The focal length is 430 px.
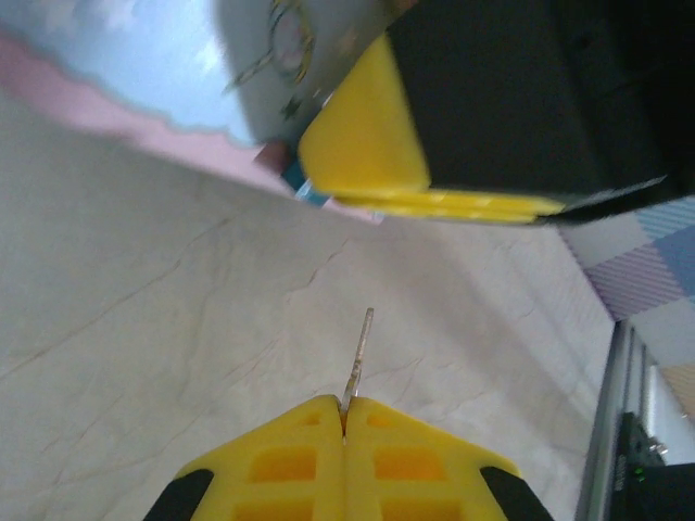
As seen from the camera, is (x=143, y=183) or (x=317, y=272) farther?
(x=317, y=272)

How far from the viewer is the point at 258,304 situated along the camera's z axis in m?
0.199

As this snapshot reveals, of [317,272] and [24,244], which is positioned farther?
[317,272]

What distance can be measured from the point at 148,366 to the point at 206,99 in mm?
104

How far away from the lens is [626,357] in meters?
0.530

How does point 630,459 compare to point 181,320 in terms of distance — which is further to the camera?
point 630,459

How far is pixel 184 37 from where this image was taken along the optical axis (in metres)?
0.084

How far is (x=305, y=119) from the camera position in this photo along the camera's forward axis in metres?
0.117

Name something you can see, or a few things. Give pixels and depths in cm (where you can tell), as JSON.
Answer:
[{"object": "key", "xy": [358, 347]}, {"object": "tin", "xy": [153, 55], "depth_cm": 8.3}]

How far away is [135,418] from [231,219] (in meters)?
0.100

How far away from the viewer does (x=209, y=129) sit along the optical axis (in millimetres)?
101

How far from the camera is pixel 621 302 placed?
61.4 centimetres

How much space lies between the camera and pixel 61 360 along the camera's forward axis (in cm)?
13.8

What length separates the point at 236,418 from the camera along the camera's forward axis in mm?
168

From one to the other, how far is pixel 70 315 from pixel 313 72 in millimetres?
115

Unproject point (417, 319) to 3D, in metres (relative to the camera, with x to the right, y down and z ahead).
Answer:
(0.049, 0.037, 0.275)

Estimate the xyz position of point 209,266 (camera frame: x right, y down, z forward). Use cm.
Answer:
(-5.9, 0.2, 19.0)

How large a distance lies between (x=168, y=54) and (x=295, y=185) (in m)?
0.047
